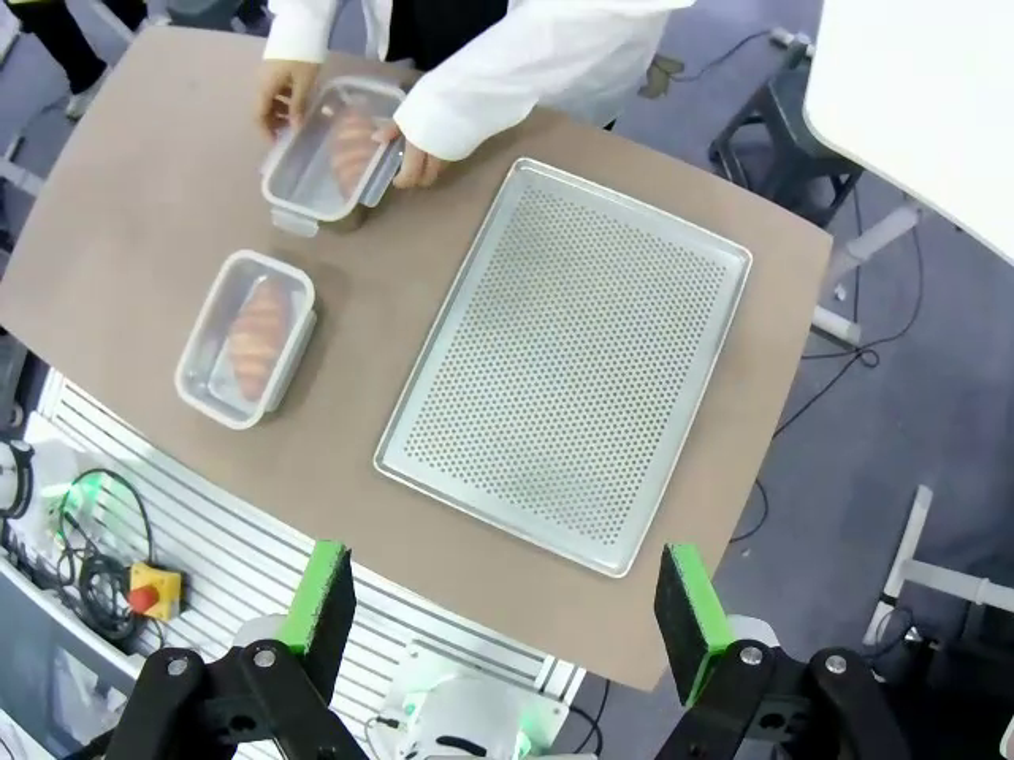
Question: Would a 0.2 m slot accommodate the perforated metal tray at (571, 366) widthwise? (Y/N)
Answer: N.

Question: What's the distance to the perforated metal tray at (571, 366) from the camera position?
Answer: 636 mm.

